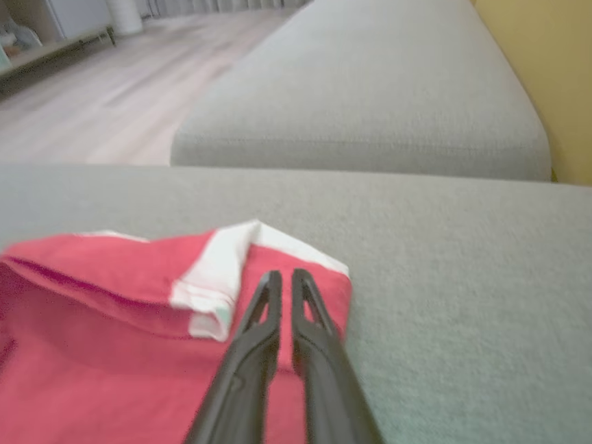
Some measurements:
Of the two, the surface at (584, 223) and the surface at (190, 44), the one nearest the camera is the surface at (584, 223).
The distance between the camera and the surface at (0, 3) comes out to 205.2 cm.
The surface at (535, 164) sits 43.5 cm from the camera.
Checking the surface at (227, 18) against the surface at (440, 395), the one with less depth is the surface at (440, 395).
